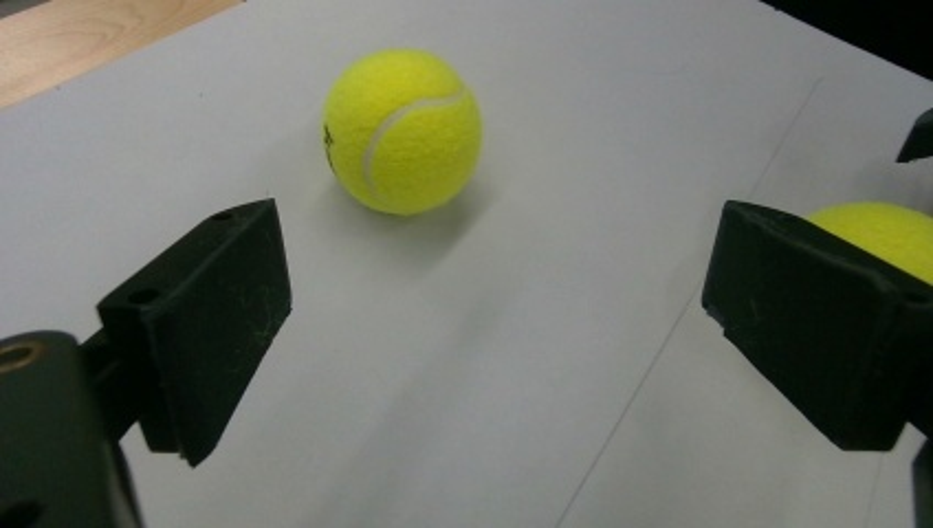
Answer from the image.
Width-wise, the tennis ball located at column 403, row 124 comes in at 2.4 inches.
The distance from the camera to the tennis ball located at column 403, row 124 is 6.7 inches.
